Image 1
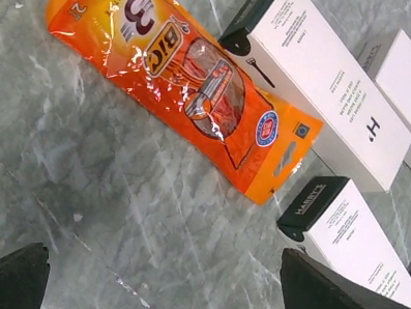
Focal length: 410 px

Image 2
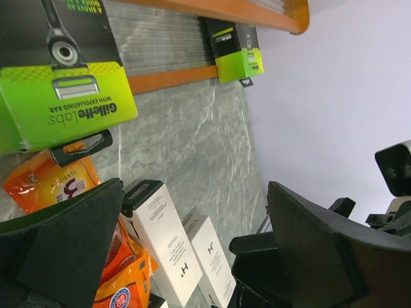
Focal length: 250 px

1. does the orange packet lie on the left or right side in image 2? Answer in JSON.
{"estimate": "left"}
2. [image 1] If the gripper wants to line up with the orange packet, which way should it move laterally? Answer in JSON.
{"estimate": "left"}
